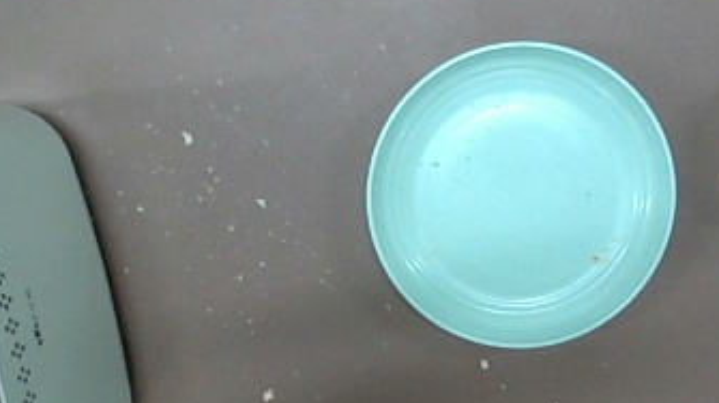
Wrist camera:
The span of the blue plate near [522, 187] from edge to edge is 198 millimeters.
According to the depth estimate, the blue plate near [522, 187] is 551 millimeters from the camera.
